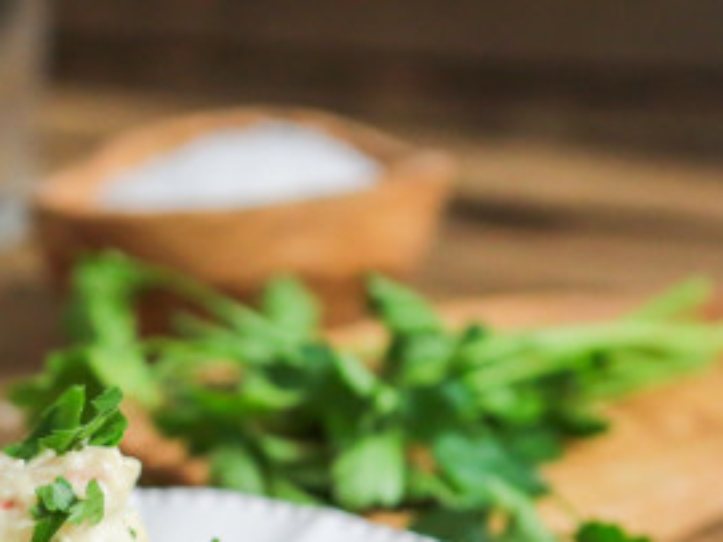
physical length of the small wooden bowl at (254,230) (mm): 105
distance from camera to the bunch of fresh parsley (mm): 655
distance from camera to the small wooden bowl at (254,230) (mm): 776
